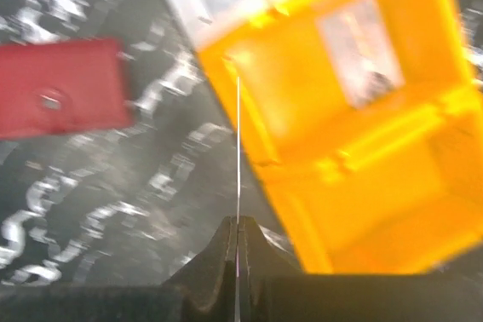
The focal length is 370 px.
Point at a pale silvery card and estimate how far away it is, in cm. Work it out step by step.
Pixel: (359, 48)
Opposite edges: (331, 63), (390, 40)
Size in the image = √((390 - 331)² + (63 - 40)²) = 63 px
Actual size ≈ 5.8 cm
Distance from the camera = focal length · actual size / size in the image = 370 · 5.8 / 63 = 34.1 cm
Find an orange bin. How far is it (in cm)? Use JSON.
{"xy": [393, 198], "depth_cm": 37.3}
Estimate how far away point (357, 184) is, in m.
0.364
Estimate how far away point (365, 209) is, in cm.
37.2
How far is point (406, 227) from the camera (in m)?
0.351
